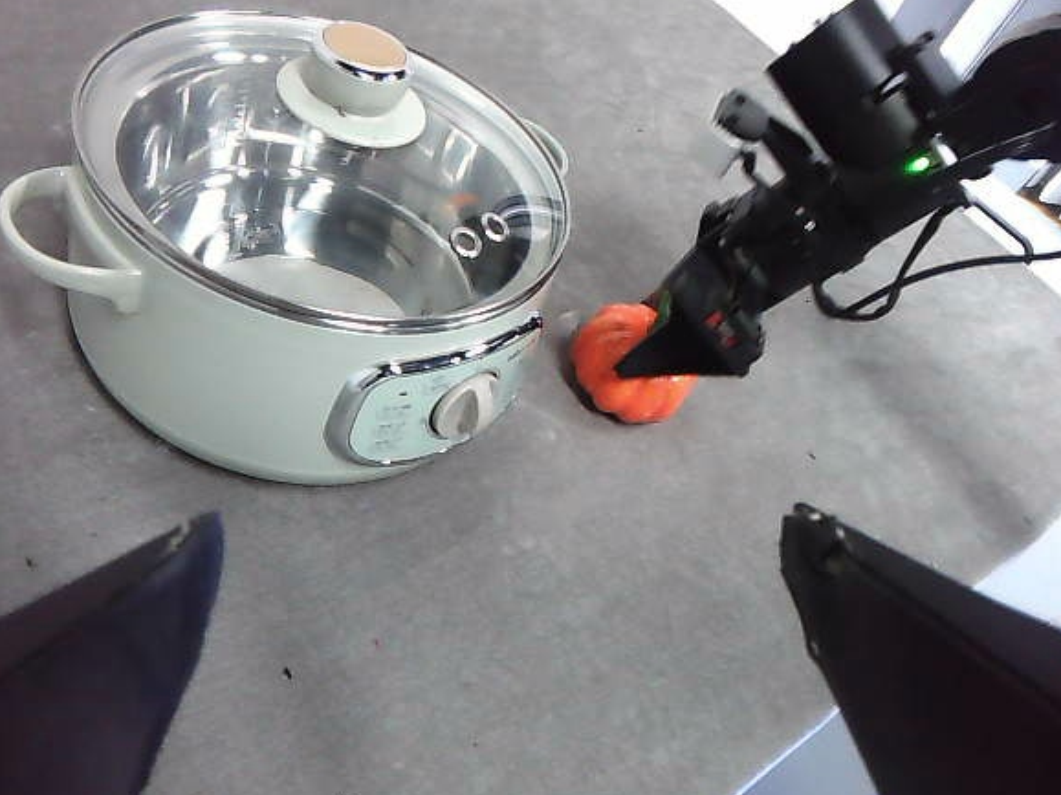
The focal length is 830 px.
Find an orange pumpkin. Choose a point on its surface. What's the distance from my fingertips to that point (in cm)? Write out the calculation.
Where the fingertips would meet: pixel (506, 535), depth ≈ 13.3 cm
Orange pumpkin: pixel (636, 402), depth ≈ 53.6 cm
Ahead = object depth − fingertip depth = 53.6 − 13.3 = 40.3 cm
Right of the fingertips ≈ 8.4 cm
Down from the fingertips ≈ -0.5 cm
Distance = √(ahead² + right² + down²) = √(40.3² + 8.4² + (-0.5)²) = 41.2 cm
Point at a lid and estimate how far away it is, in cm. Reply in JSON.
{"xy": [306, 211], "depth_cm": 52.3}
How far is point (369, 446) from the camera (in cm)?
39.5
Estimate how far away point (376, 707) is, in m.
0.385
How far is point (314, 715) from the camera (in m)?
0.374
